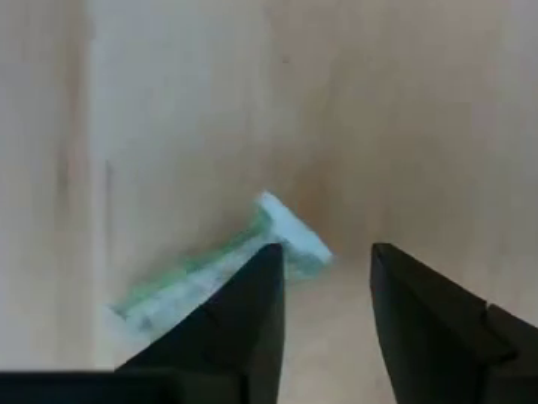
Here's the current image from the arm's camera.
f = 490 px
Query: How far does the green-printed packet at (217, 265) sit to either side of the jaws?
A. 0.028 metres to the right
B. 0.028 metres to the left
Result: B. 0.028 metres to the left
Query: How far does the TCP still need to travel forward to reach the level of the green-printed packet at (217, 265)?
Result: 0.007 metres.
